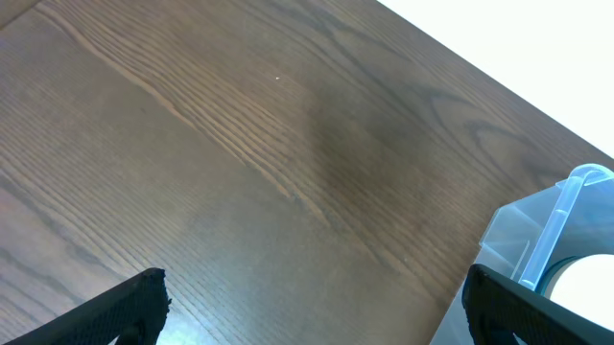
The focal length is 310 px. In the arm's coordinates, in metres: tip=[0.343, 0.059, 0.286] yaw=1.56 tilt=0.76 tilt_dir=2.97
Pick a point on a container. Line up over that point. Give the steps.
Container: at (553, 226)
Spot straight below the gripper: (270, 270)
Error right in the picture ≈ 0.257 m
Error up in the picture ≈ 0.042 m
Picture right, in the arm's axes = (cos(yaw), sin(yaw)) = (cos(1.56), sin(1.56)) = (0.011, 1.000)
Picture up, in the arm's axes = (-sin(yaw), cos(yaw)) = (-1.000, 0.011)
Move = error right × picture right + error up × picture up = 0.257 × (0.011, 1.000) + 0.042 × (-1.000, 0.011) = (-0.039, 0.257) m
Target = tip + move = (0.343, 0.059) + (-0.039, 0.257) = (0.304, 0.316) m
Distance to move = √((-0.039)² + 0.257²) = 0.260 m
Lined up already (within 0.02 m)? 0.260 ≥ 0.02, so no
